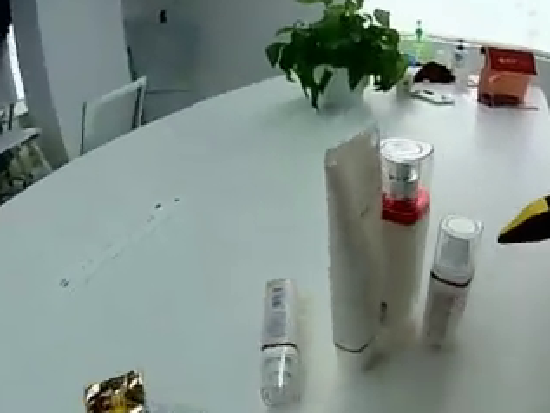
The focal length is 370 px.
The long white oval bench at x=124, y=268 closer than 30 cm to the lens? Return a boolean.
false
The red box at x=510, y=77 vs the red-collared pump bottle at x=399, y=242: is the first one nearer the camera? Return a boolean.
false
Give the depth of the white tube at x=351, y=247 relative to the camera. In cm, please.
The depth is 20.4 cm.
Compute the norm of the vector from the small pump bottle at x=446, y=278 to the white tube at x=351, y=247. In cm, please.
About 8.3 cm apart.
